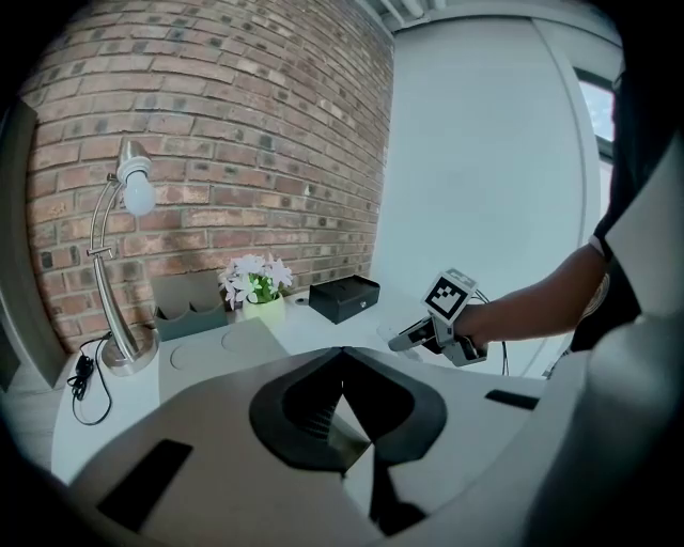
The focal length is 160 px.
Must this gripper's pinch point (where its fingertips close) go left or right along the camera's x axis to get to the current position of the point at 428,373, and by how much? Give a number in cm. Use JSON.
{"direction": "right", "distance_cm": 3.2}

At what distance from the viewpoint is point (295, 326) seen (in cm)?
44.5

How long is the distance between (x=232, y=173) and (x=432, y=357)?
75.2 cm

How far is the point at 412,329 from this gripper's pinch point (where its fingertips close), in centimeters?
21.5

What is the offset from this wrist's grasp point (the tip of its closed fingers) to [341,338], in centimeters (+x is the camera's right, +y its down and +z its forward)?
(-0.3, 13.4, 31.7)

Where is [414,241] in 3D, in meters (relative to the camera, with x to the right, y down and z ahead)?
(0.408, -0.158, 0.831)

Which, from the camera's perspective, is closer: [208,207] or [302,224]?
[208,207]

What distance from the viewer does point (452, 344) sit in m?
0.224

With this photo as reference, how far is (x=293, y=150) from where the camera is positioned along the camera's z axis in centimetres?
45.1

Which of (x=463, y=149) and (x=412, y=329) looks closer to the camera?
(x=412, y=329)

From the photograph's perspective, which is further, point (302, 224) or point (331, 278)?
point (331, 278)

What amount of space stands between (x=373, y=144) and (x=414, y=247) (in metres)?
0.597

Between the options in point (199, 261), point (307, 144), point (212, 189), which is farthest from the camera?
point (307, 144)

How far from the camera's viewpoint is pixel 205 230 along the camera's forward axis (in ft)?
1.144

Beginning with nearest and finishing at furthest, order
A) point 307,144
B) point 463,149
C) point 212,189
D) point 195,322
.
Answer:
1. point 195,322
2. point 212,189
3. point 307,144
4. point 463,149

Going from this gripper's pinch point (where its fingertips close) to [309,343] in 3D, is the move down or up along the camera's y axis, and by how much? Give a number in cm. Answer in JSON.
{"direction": "down", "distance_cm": 13.3}

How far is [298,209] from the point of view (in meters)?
0.543

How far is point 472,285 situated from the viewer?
216 millimetres

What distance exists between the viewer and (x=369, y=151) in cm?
71.3

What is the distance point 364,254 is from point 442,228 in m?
0.450

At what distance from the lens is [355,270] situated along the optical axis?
0.917 metres

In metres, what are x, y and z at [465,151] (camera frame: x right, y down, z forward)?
(0.621, -0.592, 0.566)

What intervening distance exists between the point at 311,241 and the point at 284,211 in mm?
165

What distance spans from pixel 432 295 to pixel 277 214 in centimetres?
48.7

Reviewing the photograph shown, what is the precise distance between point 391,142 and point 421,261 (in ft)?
2.409

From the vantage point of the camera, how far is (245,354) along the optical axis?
0.265 meters

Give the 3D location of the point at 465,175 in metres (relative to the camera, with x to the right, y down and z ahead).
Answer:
(0.610, -0.461, 0.599)
